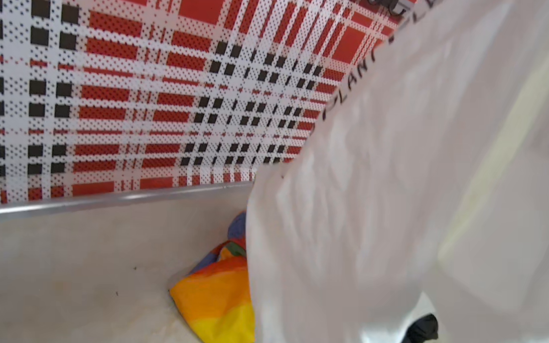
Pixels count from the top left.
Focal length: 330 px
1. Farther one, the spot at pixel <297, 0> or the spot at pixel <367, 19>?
the spot at pixel <367, 19>
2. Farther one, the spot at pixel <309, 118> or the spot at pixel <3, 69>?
the spot at pixel <309, 118>
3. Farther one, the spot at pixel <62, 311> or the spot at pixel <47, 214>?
the spot at pixel <47, 214>
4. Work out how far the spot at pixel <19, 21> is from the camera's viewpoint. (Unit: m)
0.42 m
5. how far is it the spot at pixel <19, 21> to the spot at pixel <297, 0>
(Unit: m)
0.42 m
